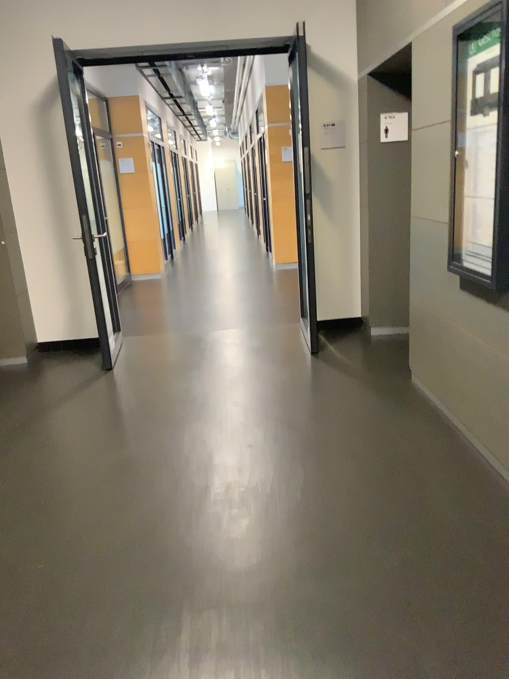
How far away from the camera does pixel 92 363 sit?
4.71 m

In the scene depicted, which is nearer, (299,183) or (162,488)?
(162,488)

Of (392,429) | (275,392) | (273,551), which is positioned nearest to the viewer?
(273,551)

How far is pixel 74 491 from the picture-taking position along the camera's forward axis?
2.73m

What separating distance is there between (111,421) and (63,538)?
3.92ft

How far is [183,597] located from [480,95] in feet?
7.62

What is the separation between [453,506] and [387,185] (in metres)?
2.90

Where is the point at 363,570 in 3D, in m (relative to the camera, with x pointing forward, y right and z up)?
(2.07, 0.40, -0.85)

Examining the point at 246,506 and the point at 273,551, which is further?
the point at 246,506

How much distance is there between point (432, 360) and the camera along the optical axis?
334cm

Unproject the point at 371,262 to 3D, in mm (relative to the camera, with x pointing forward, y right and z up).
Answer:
(4793, 982, 636)

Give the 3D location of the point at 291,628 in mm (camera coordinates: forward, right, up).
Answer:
(1823, 117, -940)

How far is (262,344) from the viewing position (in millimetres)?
4801

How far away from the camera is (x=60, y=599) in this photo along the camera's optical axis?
2.02m

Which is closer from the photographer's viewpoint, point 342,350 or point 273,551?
point 273,551

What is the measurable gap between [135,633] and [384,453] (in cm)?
153

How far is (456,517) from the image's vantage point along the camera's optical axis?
2.34m

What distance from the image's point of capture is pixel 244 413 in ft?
11.5

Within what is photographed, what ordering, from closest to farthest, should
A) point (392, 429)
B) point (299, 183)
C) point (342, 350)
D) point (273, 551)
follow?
point (273, 551), point (392, 429), point (299, 183), point (342, 350)

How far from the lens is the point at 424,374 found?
3537 mm

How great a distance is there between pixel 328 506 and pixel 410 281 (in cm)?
178

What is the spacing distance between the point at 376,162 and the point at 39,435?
3.28 meters

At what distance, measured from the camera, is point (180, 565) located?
2.16 m
